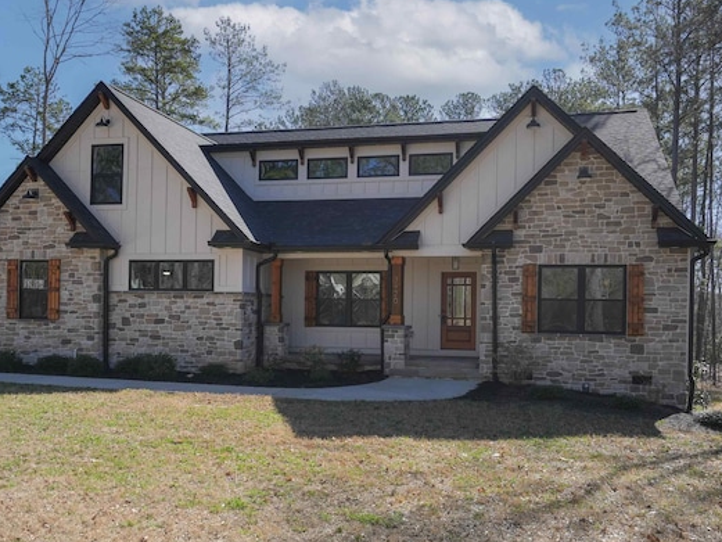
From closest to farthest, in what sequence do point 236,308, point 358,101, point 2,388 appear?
point 2,388 < point 236,308 < point 358,101

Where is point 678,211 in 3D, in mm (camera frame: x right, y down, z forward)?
(5799, -1096, 11794)

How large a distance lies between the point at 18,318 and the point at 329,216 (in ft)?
25.6

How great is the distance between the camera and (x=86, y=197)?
15.1 m

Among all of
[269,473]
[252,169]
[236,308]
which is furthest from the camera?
[252,169]

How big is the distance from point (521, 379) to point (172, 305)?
783 cm

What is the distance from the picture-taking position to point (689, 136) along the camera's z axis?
24730 mm

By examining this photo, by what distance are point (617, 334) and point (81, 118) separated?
41.8 feet

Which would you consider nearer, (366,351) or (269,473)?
(269,473)

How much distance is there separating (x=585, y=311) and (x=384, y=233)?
4.46 metres

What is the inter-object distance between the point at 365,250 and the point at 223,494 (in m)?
8.75

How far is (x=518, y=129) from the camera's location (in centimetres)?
1350

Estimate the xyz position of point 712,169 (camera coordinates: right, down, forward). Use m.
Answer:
(14.44, -4.17, 26.46)

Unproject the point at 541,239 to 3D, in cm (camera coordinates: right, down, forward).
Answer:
(353, -63, 1259)

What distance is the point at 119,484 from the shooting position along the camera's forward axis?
6313 millimetres

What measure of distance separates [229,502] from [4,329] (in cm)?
1171

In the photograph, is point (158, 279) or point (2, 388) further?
point (158, 279)

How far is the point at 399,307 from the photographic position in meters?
14.0

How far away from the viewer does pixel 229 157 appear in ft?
58.0

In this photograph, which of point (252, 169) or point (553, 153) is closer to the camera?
point (553, 153)

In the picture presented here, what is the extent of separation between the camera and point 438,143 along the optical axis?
16.2 meters

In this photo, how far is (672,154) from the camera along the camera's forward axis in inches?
834

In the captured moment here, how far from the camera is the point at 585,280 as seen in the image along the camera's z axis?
41.0 ft
